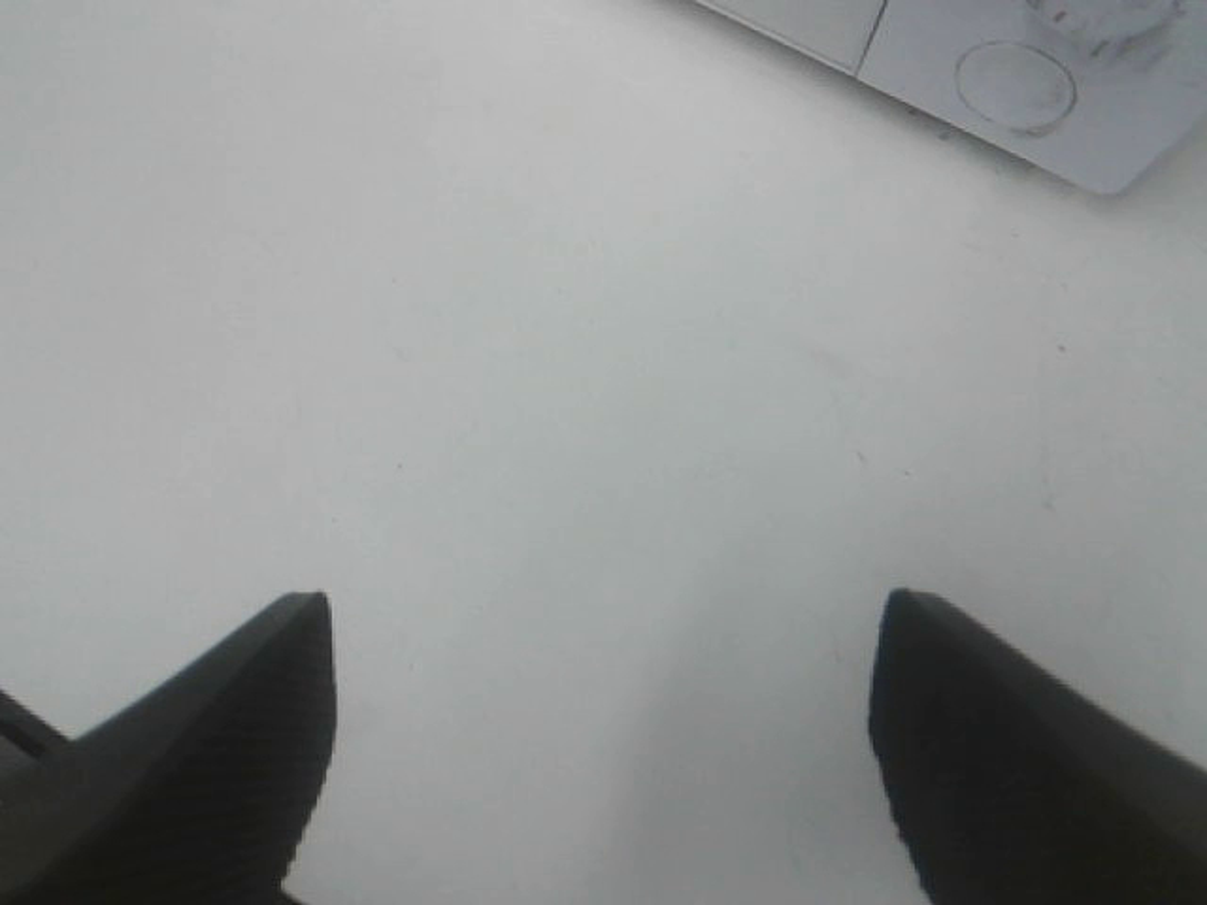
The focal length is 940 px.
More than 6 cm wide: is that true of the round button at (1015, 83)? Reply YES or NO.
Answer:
NO
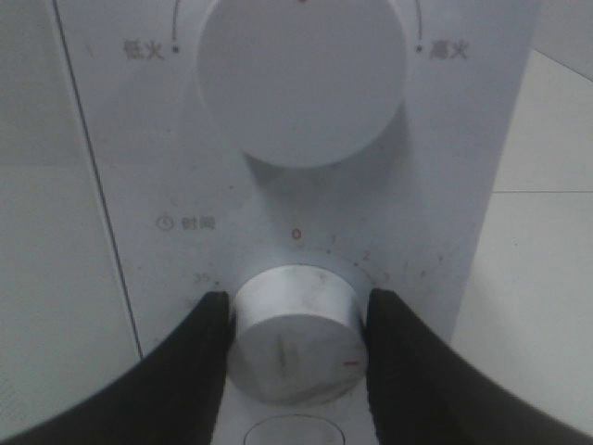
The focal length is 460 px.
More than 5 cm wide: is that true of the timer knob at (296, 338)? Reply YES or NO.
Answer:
NO
